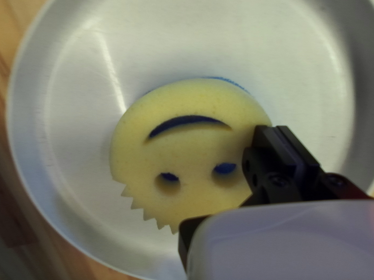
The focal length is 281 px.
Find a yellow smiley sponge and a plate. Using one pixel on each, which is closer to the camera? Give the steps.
Yellow smiley sponge: pixel (198, 144), depth ≈ 16.1 cm
Plate: pixel (71, 110), depth ≈ 20.4 cm
Depths: 16.1 < 20.4
Closer to the camera: yellow smiley sponge
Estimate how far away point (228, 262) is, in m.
0.066
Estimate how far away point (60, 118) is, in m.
0.207
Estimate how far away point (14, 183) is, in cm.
23.8
